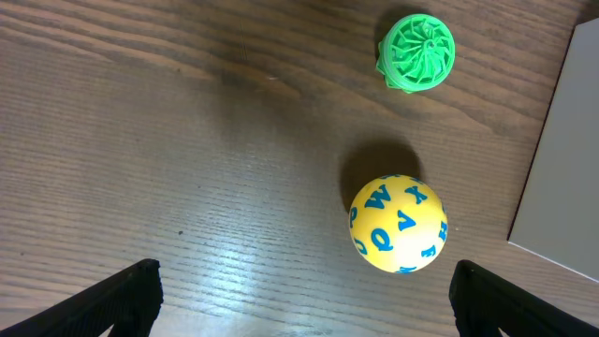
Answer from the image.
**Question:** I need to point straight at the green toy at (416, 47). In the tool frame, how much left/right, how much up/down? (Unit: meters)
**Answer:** 0.078 m to the right, 0.056 m up

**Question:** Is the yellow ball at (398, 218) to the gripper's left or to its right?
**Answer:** right

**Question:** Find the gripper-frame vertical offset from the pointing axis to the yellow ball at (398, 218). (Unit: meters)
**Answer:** 0.034 m down

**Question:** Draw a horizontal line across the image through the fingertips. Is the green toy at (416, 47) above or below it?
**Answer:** above

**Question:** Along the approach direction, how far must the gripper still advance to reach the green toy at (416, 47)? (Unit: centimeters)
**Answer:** 15.0 cm

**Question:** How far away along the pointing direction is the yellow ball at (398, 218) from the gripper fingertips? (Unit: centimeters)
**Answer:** 8.0 cm

